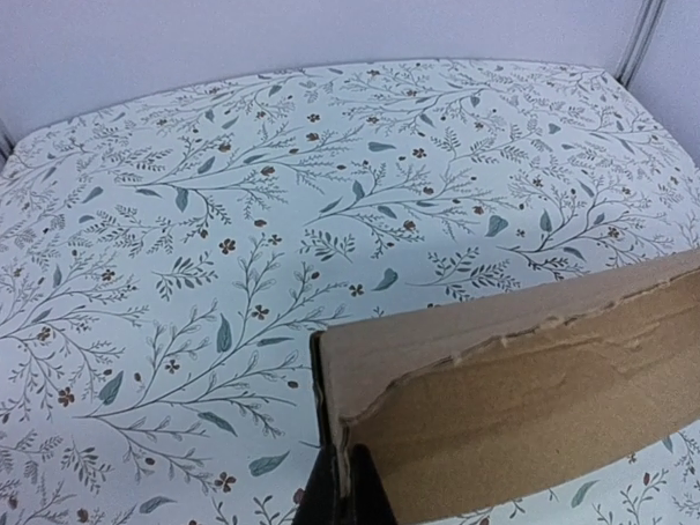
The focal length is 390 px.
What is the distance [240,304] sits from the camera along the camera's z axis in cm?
32.5

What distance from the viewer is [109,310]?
318 millimetres

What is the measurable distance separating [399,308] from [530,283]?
128 millimetres

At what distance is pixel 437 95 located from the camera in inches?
20.03

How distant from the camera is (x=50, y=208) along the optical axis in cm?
39.2

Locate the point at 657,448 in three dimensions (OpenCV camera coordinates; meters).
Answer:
(0.268, 0.161, 0.244)

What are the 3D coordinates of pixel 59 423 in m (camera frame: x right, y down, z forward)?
(-0.248, 0.139, 0.254)

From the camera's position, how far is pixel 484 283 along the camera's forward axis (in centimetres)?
33.9

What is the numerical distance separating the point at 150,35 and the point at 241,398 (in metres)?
0.503

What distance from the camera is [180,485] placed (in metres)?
0.239

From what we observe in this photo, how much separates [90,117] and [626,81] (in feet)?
3.304

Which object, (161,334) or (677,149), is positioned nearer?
(161,334)

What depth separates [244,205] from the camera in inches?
15.29

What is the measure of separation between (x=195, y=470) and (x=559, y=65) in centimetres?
80.5

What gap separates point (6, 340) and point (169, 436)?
223mm

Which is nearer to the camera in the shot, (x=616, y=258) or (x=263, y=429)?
(x=263, y=429)

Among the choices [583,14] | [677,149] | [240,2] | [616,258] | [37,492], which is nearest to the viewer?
[37,492]

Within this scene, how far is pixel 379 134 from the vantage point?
45.3 cm

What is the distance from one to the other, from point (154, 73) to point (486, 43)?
537mm

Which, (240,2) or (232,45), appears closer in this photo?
(240,2)

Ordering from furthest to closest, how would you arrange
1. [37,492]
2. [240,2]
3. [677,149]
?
1. [677,149]
2. [240,2]
3. [37,492]

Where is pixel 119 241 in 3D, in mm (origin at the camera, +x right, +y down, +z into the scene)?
(-240, -22, 363)

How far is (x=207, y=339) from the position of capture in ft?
1.006
